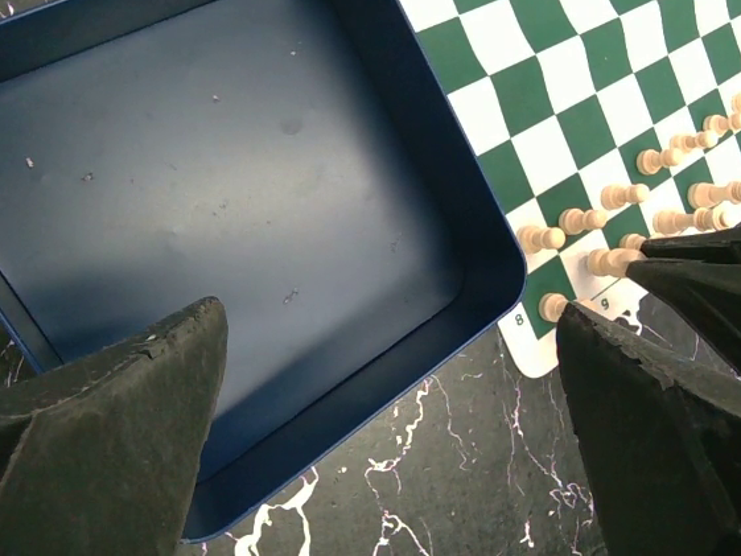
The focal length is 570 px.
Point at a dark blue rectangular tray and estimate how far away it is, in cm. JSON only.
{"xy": [181, 140], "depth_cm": 25.1}
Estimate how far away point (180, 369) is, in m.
0.12
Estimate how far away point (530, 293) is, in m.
0.33
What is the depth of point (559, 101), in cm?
34.1
